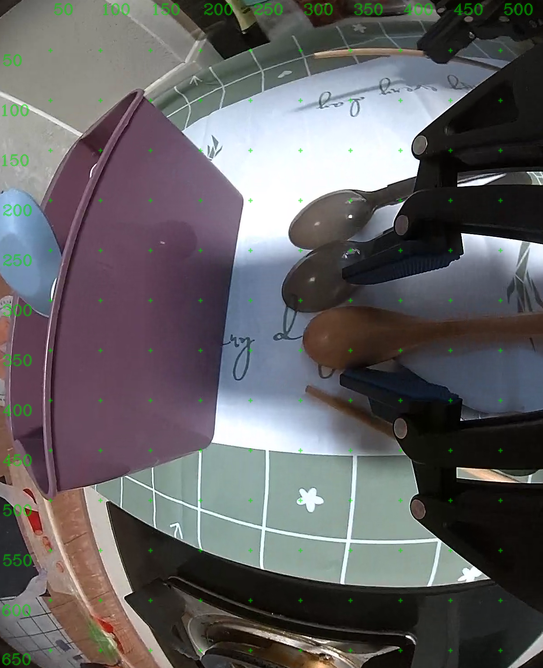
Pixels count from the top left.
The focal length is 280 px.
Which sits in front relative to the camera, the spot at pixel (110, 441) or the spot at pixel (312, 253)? The spot at pixel (110, 441).
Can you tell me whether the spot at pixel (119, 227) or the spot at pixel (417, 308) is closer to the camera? The spot at pixel (119, 227).
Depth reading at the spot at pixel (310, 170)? 153 millimeters.
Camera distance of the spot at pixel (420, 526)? 97 millimeters.
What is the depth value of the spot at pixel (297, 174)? 157 millimeters.
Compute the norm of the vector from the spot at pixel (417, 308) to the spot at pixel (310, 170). 109 millimeters.
